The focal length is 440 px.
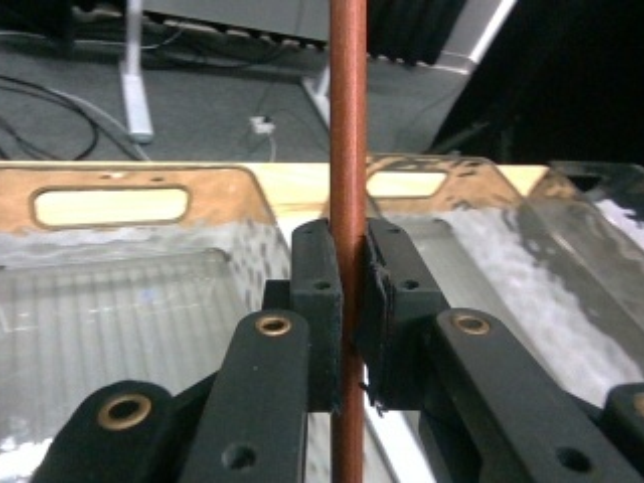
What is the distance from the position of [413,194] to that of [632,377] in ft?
0.666

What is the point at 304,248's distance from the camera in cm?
9.4

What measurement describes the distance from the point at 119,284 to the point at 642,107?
133.5cm

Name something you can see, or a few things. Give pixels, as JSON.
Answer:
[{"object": "brown chopstick", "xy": [345, 121]}]

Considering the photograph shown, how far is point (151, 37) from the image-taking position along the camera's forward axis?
1.713 m

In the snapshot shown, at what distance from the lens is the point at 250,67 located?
183.8cm

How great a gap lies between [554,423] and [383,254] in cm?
4.5

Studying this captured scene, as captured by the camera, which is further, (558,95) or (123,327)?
(558,95)

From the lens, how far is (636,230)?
505 mm

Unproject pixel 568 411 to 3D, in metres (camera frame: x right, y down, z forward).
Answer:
(0.031, 0.021, 0.055)

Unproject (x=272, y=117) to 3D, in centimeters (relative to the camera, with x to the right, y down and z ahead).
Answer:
(-18.5, -46.2, 161.9)

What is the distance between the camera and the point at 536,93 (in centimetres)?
141.1

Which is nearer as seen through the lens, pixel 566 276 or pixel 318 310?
pixel 318 310

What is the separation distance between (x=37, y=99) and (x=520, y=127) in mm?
1549

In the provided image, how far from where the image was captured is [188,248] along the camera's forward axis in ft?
0.978

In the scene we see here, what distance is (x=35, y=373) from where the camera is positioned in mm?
214

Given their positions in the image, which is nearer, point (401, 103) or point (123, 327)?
point (123, 327)

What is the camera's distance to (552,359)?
34.7 centimetres
